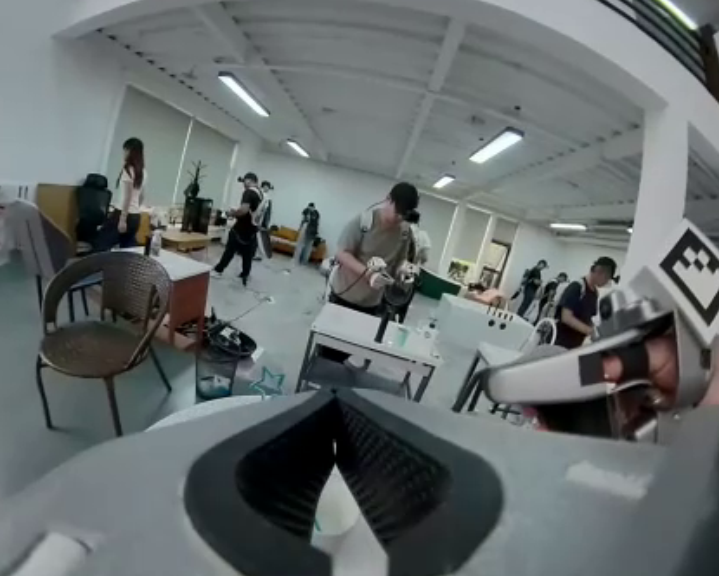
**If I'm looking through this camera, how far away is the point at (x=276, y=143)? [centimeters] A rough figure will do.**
Depth: 469 cm.

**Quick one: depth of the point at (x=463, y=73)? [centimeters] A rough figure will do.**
Estimated at 186 cm.

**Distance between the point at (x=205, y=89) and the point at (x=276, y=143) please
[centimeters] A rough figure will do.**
Around 177 cm.

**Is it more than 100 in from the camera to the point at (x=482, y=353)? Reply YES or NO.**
NO

